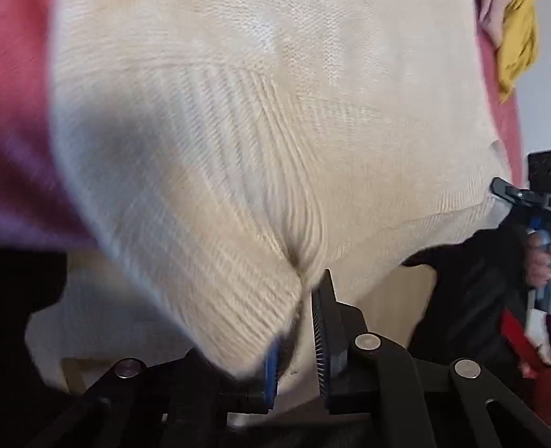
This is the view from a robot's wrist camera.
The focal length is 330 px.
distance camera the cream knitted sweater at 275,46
12.4 cm.

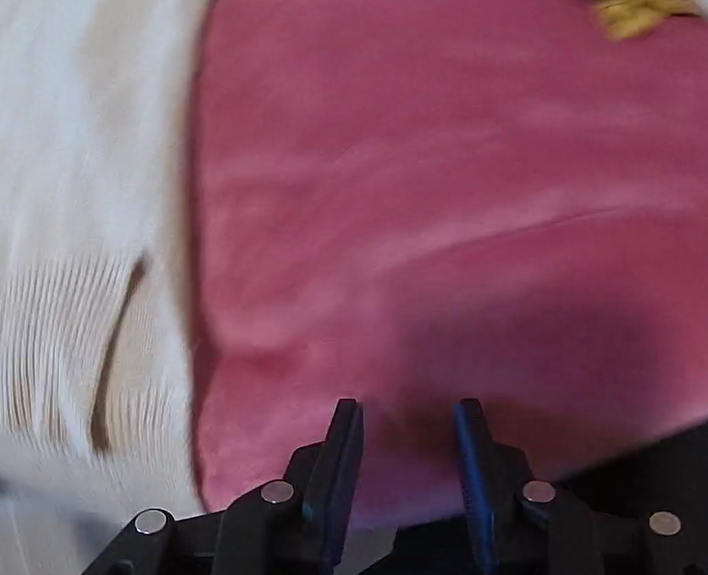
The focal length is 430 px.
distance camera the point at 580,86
14.4 cm.

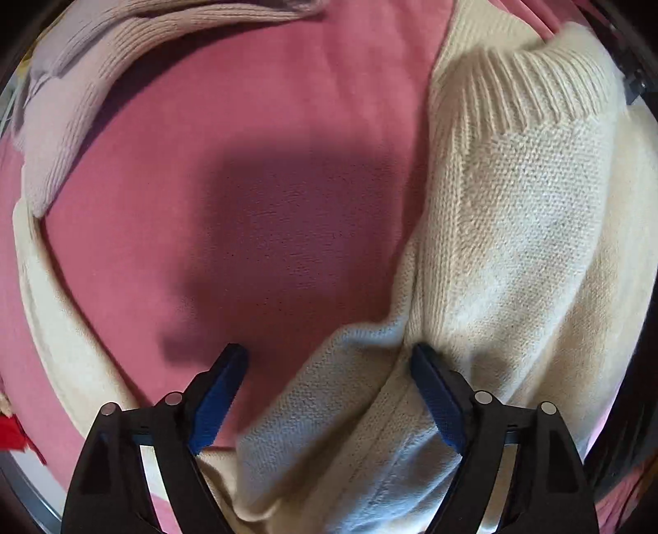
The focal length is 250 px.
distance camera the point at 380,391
10.0 cm.

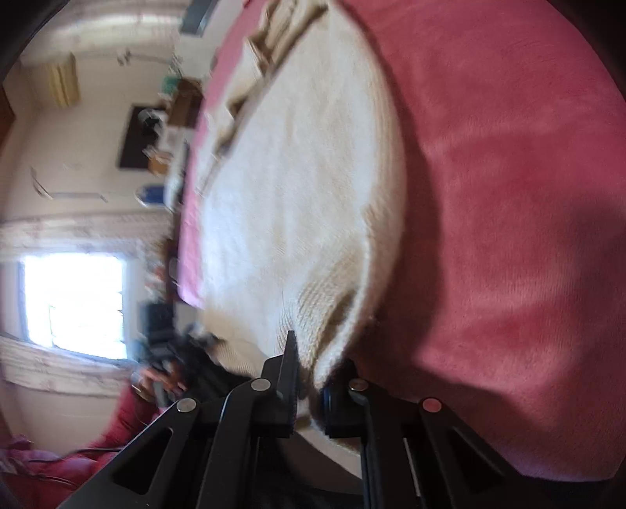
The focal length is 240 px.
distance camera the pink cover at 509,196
6.2 cm.

